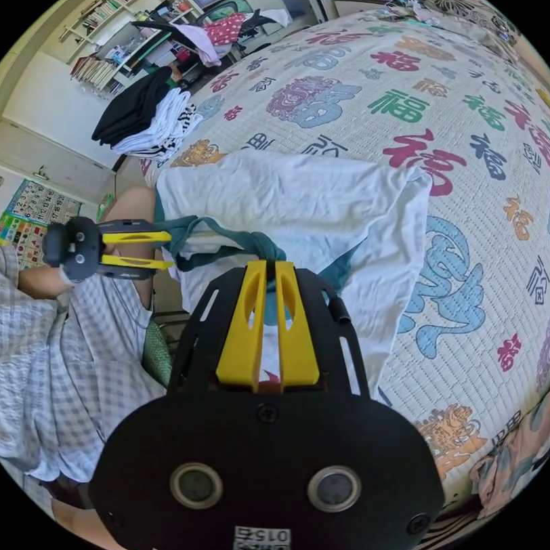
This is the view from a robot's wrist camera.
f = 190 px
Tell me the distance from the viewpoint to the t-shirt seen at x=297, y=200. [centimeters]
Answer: roughly 24.3cm
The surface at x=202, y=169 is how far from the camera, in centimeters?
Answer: roughly 32.6cm
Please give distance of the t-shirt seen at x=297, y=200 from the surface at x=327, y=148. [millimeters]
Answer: roughly 99mm
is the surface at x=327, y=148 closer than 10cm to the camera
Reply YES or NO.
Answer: NO
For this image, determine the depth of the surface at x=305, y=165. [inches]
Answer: roughly 9.6in
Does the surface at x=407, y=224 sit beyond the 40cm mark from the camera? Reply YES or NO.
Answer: NO
